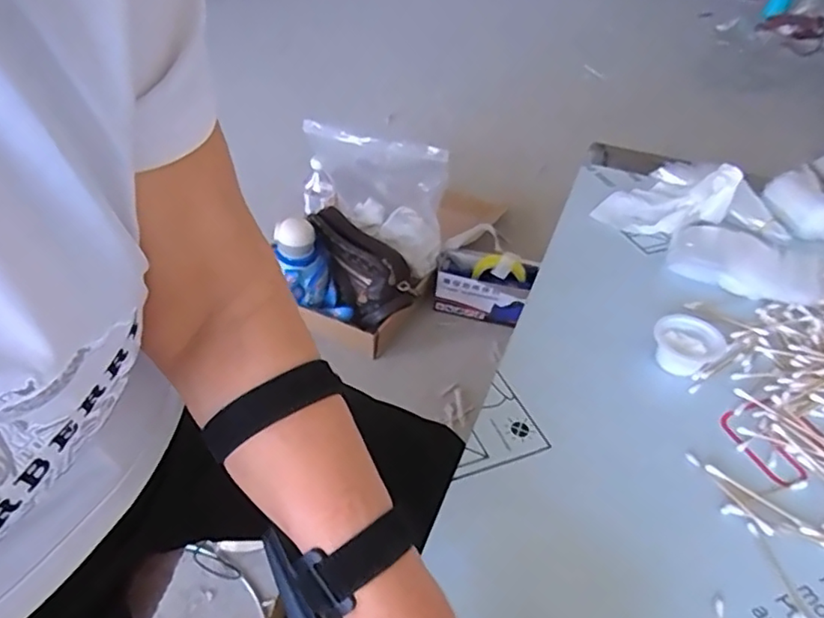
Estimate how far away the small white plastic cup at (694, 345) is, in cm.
51.1
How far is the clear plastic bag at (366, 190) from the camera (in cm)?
117.2
